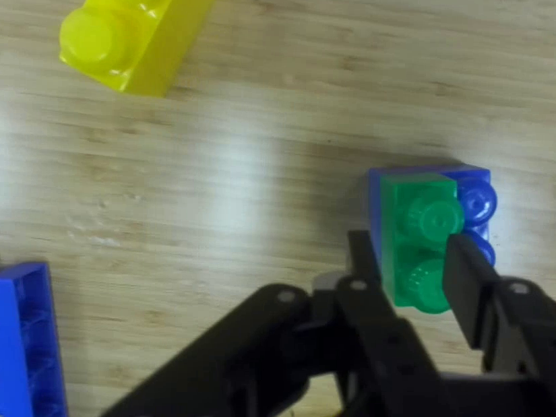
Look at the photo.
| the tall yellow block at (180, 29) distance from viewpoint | 10.2 inches |
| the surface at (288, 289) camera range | 4.8 inches |
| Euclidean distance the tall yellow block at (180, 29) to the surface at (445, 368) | 10.6 inches |
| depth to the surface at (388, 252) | 9.8 inches |
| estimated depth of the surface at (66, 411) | 13.5 inches |
